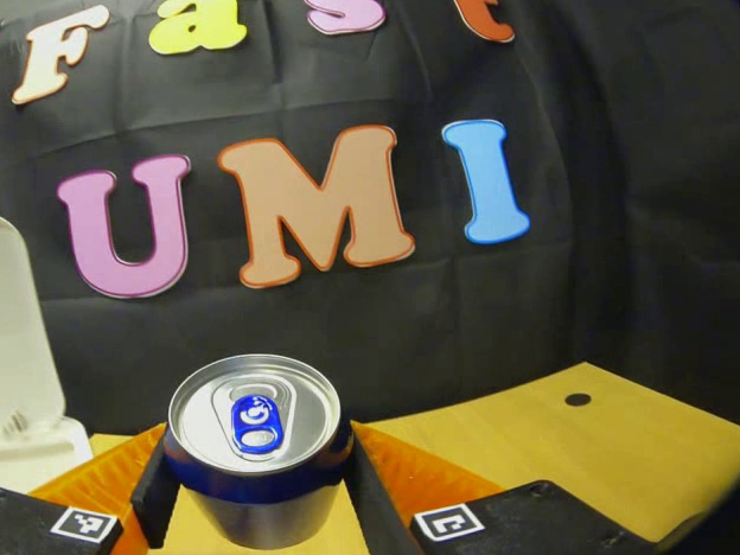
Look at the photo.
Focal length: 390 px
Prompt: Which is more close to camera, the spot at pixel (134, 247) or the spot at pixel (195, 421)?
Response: spot at pixel (195, 421)

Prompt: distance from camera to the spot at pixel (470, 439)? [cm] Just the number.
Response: 53.8

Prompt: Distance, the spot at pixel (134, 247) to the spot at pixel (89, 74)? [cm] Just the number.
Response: 49.6

